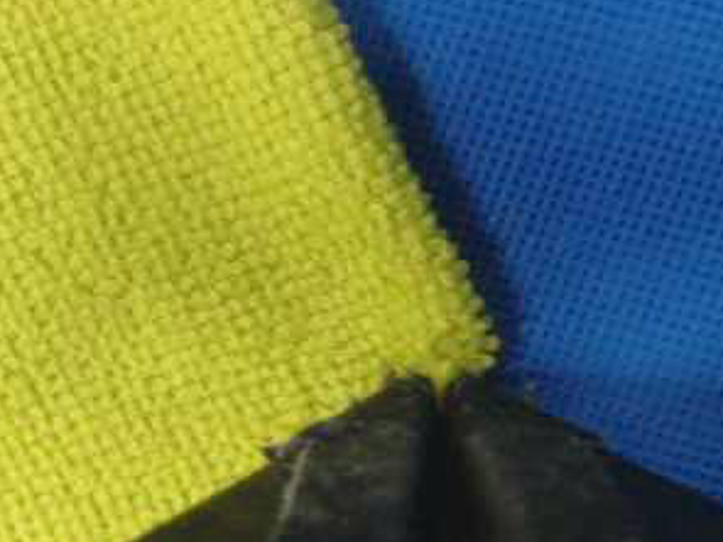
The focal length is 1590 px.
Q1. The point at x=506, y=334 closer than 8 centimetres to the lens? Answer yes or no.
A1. no

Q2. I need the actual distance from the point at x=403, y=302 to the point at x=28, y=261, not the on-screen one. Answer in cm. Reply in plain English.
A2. The direct distance between the point at x=403, y=302 and the point at x=28, y=261 works out to 3.9 centimetres.

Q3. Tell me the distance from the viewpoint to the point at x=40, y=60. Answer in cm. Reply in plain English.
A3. The range from the camera to the point at x=40, y=60 is 16.7 centimetres.

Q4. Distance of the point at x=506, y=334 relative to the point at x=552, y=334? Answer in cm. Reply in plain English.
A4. The distance from the point at x=552, y=334 to the point at x=506, y=334 is 0.9 centimetres.

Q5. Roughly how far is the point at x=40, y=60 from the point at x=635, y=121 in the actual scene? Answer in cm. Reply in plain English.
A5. From the point at x=40, y=60 to the point at x=635, y=121 it is 6.2 centimetres.

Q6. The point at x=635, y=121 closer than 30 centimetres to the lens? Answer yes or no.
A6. yes

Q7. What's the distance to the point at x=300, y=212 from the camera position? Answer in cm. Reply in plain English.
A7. The camera sees the point at x=300, y=212 at a depth of 16.5 centimetres.

